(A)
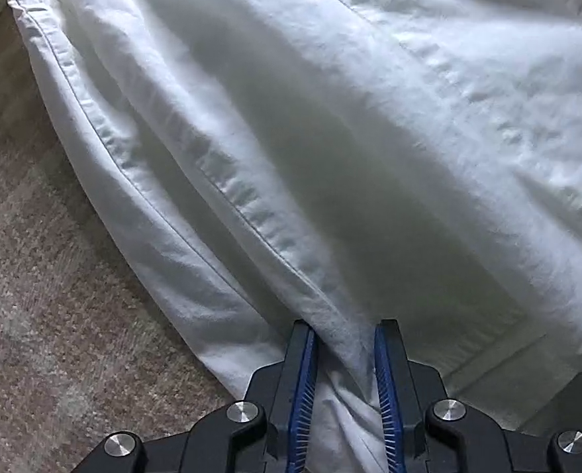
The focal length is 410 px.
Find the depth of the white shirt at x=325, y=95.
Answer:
12.8cm or so.
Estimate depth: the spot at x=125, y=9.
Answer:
About 14.6cm.
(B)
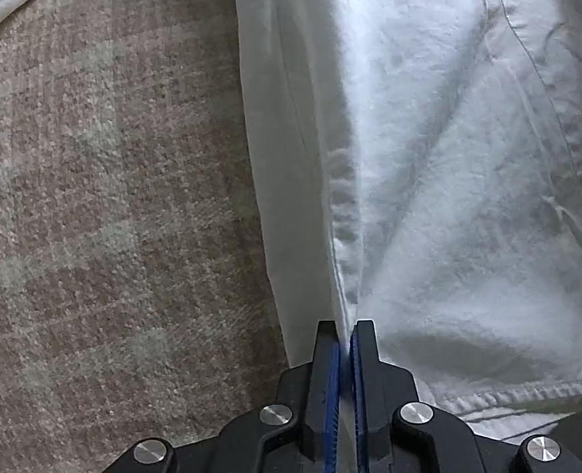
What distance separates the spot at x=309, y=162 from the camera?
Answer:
The spot at x=309, y=162 sits about 11.3cm away.
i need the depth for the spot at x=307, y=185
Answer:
About 11.2cm.
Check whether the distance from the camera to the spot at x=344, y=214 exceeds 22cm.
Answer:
no
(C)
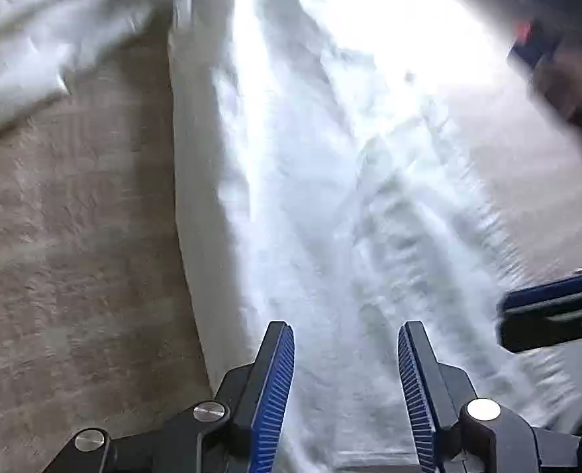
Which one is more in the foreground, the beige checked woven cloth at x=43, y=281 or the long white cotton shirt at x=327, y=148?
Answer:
The nearer one is the beige checked woven cloth.
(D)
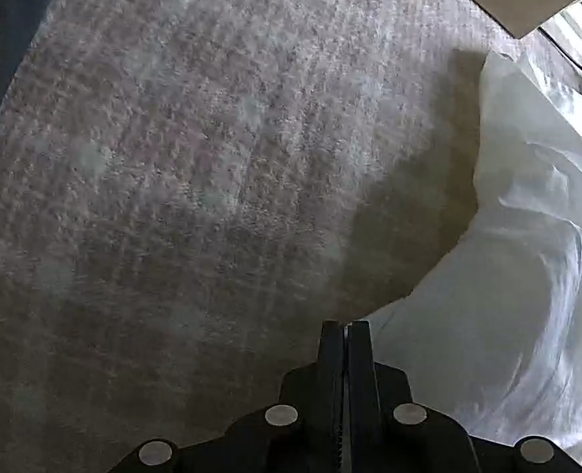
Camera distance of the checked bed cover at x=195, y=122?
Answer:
Approximately 13.1cm.
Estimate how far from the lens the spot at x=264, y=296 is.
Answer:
It's roughly 13.4cm from the lens.
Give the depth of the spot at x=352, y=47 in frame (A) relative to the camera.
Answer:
Looks like 13.1cm.
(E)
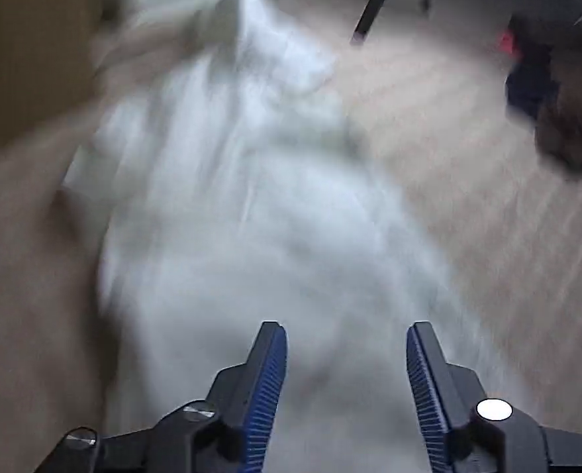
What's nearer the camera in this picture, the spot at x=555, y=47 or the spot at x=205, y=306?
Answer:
The nearer one is the spot at x=205, y=306.
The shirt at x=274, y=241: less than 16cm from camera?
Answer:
no
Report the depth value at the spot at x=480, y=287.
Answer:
Estimated at 31.7cm.
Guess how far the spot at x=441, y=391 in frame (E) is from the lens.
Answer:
Looks like 8.1cm.
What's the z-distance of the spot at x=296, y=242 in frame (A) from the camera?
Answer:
Roughly 12.7cm.
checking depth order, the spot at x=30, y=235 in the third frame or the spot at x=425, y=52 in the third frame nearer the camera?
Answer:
The spot at x=30, y=235 in the third frame, by the look of it.
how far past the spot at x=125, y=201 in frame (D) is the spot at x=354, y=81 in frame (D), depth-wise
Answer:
That's about 4.4cm.
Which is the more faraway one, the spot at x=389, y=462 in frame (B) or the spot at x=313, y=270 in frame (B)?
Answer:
The spot at x=313, y=270 in frame (B) is deeper.
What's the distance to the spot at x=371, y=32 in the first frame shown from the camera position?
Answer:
It's about 13.8cm away.
